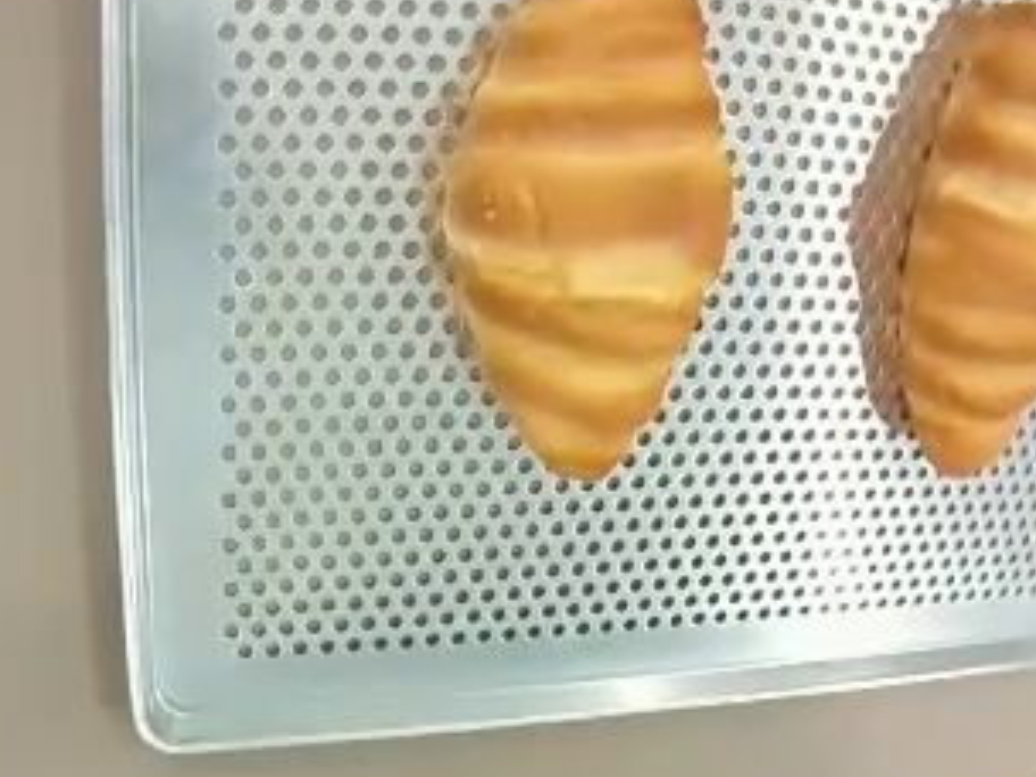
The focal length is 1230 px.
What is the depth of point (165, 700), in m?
0.365
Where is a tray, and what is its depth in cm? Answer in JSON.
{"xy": [356, 564], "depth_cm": 35.8}
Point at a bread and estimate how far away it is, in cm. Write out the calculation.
Position in the image: (591, 172)
Opposite edges: (457, 148), (727, 233)
Size in pixels = sqrt((727 - 457)**2 + (233 - 148)**2) = 283 px
True size ~ 6.8 cm
Distance = focal length * true size / size in pixels = 1230 * 6.8 / 283 = 29.6 cm
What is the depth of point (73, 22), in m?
0.275
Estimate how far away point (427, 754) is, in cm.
39.7
